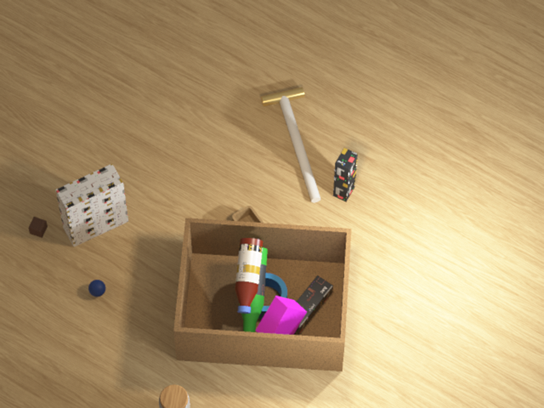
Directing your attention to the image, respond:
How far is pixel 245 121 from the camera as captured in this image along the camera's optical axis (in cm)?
493.1

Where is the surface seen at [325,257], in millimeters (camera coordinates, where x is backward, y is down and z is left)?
(-4712, 131, -131)

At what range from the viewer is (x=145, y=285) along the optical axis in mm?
4708

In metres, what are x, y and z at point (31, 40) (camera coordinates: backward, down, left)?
(-5.046, -0.432, 0.636)

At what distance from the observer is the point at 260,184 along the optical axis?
4.84 m

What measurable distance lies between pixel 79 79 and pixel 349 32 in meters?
0.72

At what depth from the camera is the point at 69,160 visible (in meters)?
4.88

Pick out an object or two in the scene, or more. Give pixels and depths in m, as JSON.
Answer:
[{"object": "hammer", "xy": [295, 134], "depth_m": 4.883}, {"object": "block", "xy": [281, 317], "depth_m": 4.504}]

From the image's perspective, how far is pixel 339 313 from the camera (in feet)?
15.32

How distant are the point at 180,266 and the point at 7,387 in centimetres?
50.9

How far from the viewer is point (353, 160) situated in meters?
4.68

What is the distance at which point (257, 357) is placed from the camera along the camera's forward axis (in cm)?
456.2

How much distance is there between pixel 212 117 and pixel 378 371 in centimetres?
81.9

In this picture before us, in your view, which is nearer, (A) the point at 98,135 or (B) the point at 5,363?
(B) the point at 5,363

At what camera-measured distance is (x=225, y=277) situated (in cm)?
471.5

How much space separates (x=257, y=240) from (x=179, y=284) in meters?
0.21
